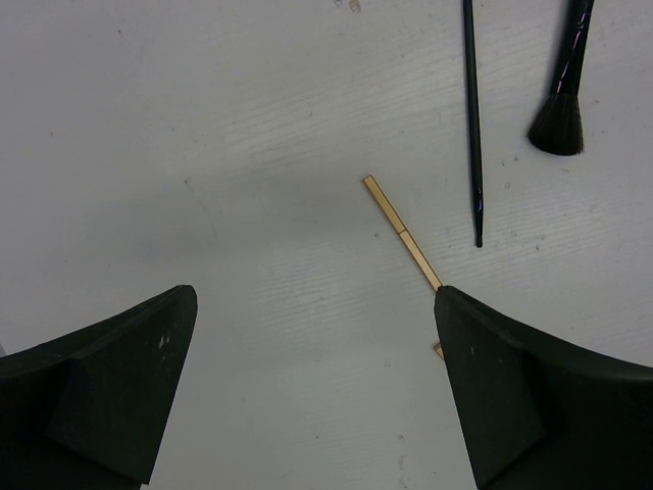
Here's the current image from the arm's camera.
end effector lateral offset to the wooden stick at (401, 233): Right 5.1 centimeters.
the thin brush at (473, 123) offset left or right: Right 9.0 centimeters.
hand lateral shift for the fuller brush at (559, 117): Right 13.4 centimeters.
